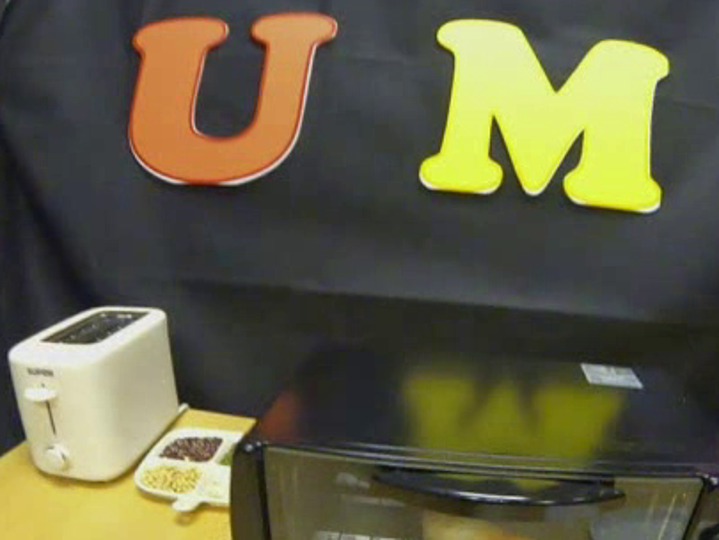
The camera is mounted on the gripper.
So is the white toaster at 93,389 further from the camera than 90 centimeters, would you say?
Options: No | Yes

No

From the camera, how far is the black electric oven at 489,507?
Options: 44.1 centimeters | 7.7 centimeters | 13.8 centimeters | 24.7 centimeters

24.7 centimeters

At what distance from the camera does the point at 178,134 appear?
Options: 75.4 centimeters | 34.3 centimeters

75.4 centimeters

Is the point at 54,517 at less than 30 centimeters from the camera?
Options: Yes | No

No

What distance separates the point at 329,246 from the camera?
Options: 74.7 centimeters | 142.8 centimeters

74.7 centimeters

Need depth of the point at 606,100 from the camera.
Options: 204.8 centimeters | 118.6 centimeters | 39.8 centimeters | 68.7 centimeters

68.7 centimeters

